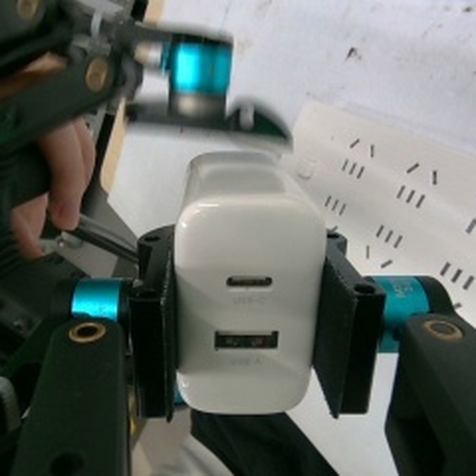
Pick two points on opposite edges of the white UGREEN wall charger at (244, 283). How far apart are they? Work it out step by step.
True size ≈ 3.0 cm
Opposite edges: (177, 283), (318, 283)
Size in the image = 318 - 177 = 141 px
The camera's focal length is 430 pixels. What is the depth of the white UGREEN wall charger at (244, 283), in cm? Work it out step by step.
Distance = focal length × true size / size in the image = 430 × 3.0 / 141 = 9.1 cm
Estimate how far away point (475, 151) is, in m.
0.24
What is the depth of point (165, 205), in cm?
48.4
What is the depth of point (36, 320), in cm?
13.6
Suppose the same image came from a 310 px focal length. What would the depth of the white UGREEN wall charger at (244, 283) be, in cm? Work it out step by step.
Distance = focal length × true size / size in the image = 310 × 3.0 / 141 = 6.6 cm
